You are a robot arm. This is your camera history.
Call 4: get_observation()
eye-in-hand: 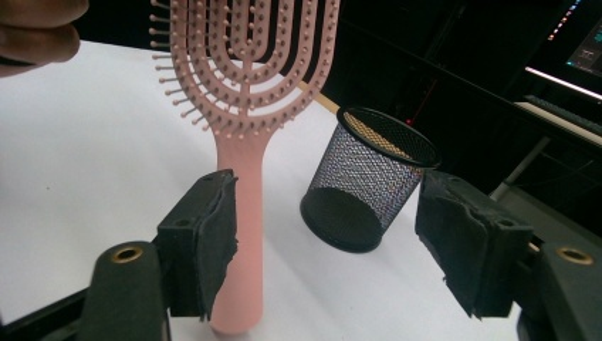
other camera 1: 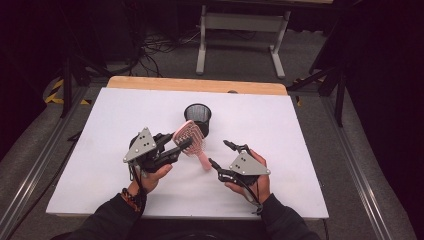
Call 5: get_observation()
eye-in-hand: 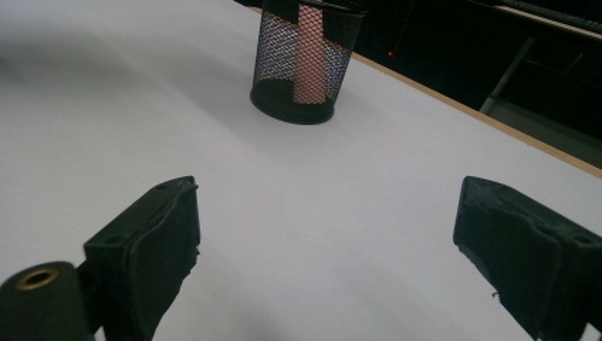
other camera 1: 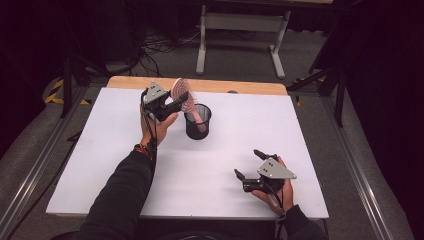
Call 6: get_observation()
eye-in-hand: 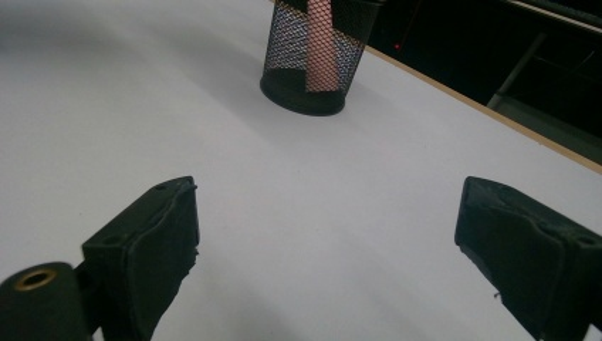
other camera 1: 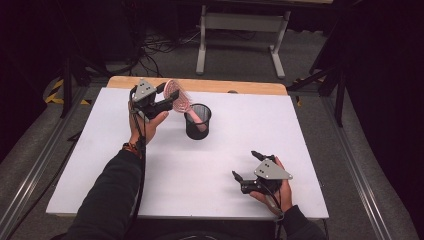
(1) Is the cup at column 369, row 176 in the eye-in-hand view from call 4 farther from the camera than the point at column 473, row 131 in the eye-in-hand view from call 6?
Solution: No
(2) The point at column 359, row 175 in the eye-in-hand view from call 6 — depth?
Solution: Roughly 0.220 m
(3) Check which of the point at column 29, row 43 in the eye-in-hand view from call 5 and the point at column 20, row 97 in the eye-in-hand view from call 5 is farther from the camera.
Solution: The point at column 29, row 43 in the eye-in-hand view from call 5
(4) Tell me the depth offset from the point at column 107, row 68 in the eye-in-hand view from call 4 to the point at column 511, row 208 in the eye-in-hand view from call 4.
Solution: Roughly 1.072 m
